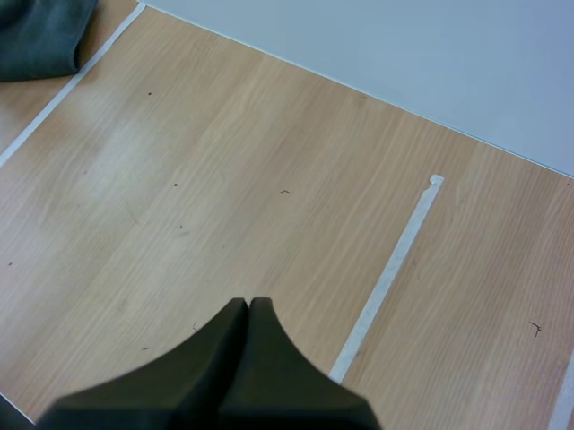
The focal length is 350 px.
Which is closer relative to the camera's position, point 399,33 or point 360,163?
point 360,163

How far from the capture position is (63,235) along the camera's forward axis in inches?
14.43

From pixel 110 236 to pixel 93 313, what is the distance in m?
0.079

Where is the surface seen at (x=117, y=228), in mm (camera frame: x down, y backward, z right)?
(11, -364, -183)

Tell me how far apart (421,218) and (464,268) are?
6.0cm

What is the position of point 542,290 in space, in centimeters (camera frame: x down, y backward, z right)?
(6.5, -30.7, 22.4)

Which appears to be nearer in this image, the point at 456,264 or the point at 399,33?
the point at 456,264

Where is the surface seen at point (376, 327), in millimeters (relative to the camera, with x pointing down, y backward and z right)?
(98, -309, 76)

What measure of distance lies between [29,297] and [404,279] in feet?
1.213

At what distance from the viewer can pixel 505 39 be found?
400 millimetres

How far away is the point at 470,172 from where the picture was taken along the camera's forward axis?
351 mm

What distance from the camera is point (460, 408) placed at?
282 millimetres

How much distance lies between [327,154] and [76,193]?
280 mm

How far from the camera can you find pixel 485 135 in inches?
14.24

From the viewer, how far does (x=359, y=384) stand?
29.5cm

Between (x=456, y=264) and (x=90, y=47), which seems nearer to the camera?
(x=456, y=264)

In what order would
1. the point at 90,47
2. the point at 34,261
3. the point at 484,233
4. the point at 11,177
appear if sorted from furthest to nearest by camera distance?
the point at 90,47
the point at 11,177
the point at 34,261
the point at 484,233

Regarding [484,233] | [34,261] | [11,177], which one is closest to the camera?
[484,233]

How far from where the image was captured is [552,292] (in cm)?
30.6

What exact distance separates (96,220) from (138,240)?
2.20 inches

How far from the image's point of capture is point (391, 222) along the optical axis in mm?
341

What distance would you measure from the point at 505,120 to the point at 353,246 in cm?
21.5

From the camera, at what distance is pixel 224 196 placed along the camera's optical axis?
1.200ft
